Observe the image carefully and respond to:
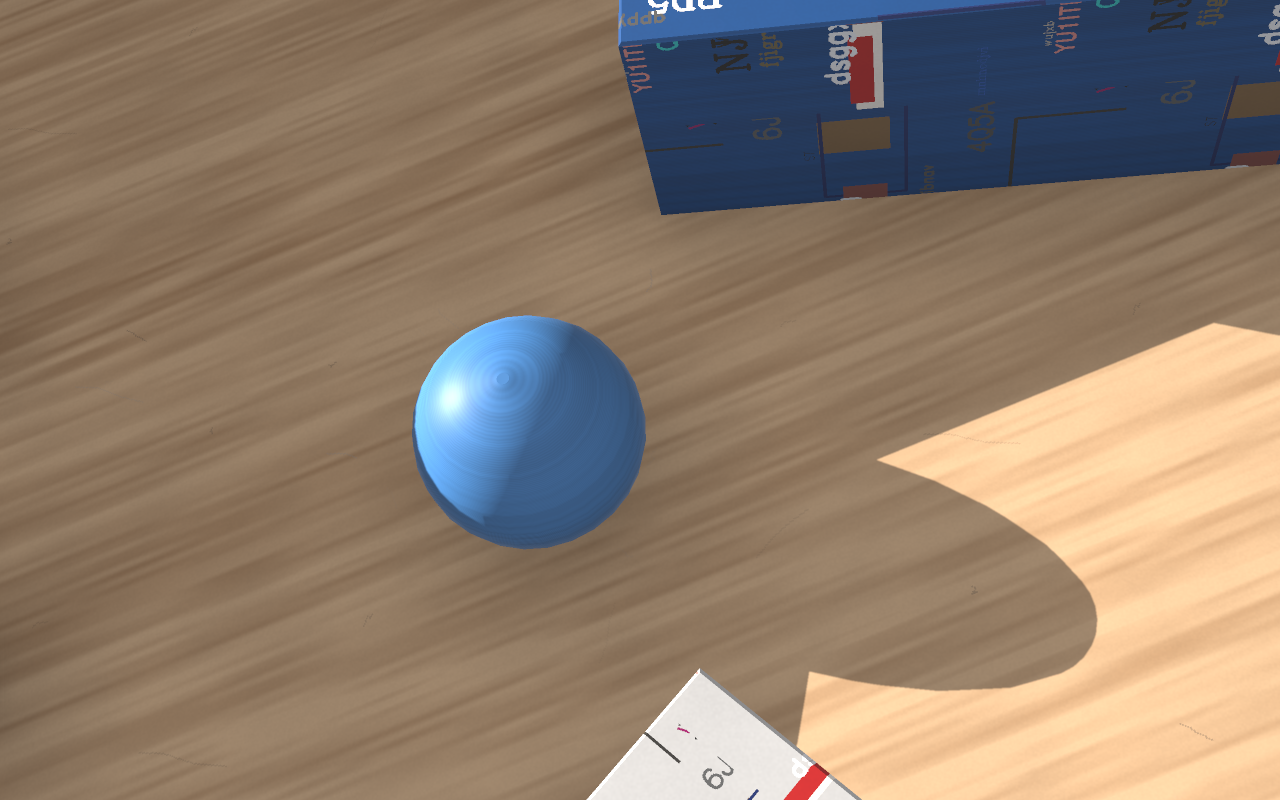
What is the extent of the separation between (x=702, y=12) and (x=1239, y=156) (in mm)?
151

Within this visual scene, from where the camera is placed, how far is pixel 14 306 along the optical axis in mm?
461

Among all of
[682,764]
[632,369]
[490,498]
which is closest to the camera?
[682,764]

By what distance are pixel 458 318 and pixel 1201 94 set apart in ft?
0.663

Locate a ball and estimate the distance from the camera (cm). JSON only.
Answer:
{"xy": [528, 432], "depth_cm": 35.6}

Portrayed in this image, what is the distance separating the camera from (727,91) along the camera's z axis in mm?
390

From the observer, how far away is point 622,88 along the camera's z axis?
0.463m

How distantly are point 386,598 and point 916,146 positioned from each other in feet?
0.590

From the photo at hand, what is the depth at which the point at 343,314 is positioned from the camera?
1.451 feet

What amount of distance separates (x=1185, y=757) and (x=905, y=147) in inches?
6.53

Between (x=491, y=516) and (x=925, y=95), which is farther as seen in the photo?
(x=925, y=95)

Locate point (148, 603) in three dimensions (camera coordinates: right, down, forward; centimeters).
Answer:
(-12.8, 5.3, 41.1)

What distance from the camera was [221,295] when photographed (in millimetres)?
452

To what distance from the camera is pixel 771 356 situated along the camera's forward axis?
1.363 ft

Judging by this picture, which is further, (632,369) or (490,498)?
(632,369)

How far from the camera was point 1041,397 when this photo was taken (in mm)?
398

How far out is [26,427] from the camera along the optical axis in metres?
0.441

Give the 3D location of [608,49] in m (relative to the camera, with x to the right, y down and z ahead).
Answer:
(-0.009, -0.105, 0.470)
